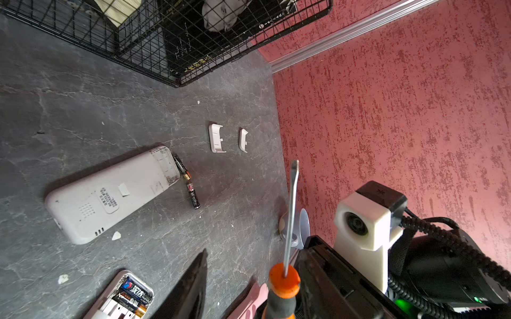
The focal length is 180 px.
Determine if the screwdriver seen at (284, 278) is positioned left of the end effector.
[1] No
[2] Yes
1

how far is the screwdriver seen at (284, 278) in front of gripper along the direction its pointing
0.3 inches

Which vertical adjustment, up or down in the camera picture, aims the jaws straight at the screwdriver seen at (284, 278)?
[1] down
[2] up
1

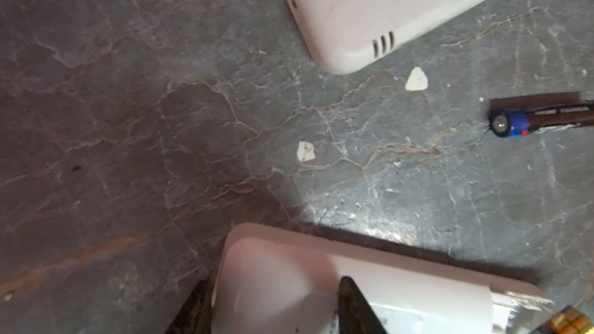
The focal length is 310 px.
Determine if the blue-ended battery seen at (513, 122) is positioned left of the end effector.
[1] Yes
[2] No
2

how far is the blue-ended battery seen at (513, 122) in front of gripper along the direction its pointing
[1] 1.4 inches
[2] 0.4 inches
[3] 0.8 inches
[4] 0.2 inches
1

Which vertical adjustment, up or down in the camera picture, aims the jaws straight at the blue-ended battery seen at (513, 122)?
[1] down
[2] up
2

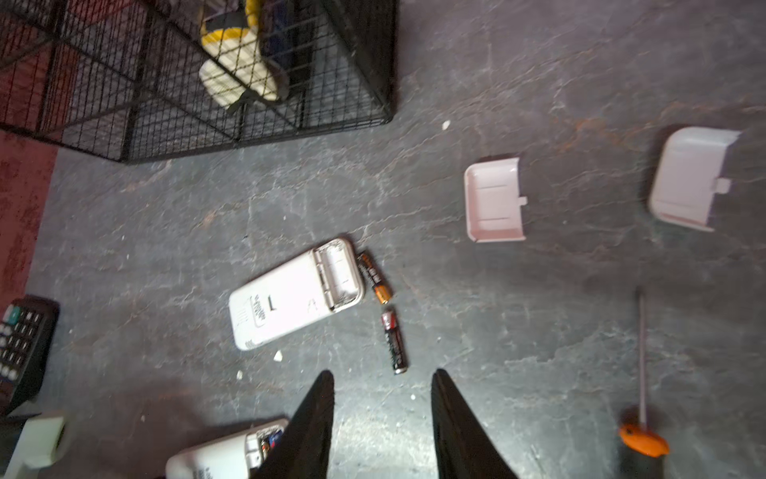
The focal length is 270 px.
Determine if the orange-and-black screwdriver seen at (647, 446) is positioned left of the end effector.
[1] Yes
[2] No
2

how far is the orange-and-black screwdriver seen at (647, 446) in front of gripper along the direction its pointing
0.6 inches

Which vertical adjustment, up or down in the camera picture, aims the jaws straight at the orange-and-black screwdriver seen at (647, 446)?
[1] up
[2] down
2

